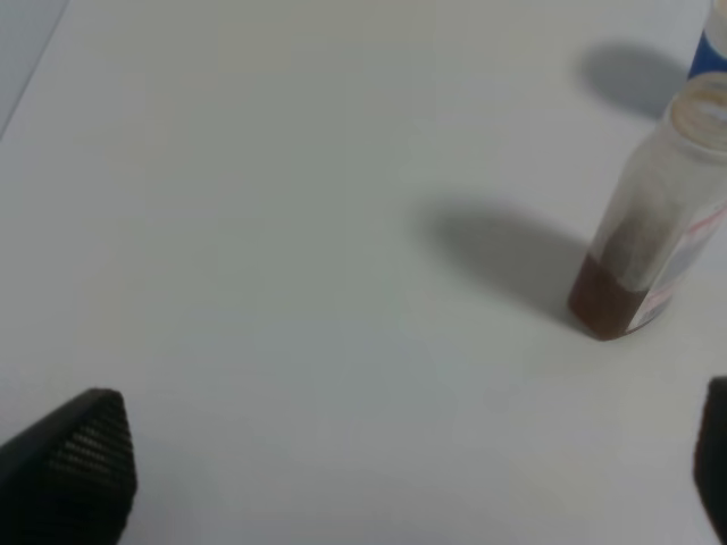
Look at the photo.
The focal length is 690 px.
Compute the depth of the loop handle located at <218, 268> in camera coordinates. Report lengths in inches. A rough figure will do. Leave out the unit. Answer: Loop handle not found.
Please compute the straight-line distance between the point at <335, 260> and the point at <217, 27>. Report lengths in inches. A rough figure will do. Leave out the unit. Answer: 10
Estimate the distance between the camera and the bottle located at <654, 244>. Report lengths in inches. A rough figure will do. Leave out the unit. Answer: 13
